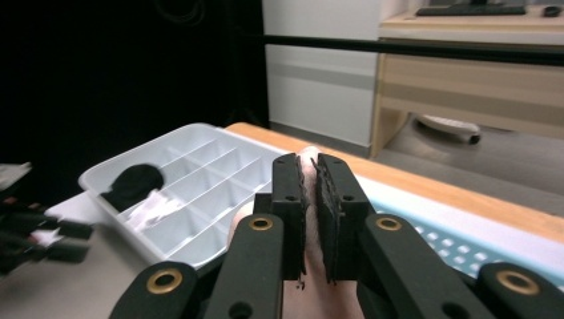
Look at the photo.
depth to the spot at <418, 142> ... 1.8 metres
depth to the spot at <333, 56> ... 1.5 metres
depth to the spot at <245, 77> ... 1.6 metres
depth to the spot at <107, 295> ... 0.4 metres
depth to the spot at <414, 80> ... 1.4 metres
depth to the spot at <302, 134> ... 1.9 metres
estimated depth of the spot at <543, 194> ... 1.3 metres
